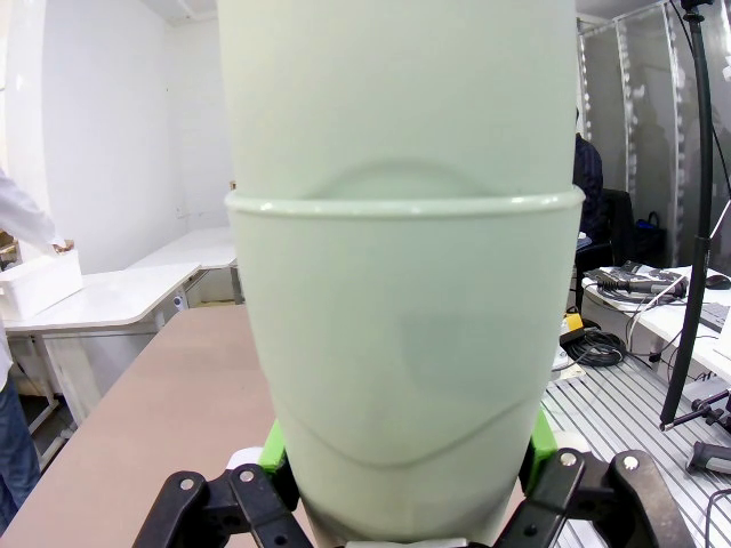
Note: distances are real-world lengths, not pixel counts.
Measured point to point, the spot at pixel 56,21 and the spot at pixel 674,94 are 13 feet apart.
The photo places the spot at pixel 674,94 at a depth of 7 feet.
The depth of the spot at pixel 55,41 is 4 feet.
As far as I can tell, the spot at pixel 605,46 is 10 feet from the camera.
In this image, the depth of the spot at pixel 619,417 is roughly 2 feet.
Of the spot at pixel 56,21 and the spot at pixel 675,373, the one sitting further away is the spot at pixel 56,21.
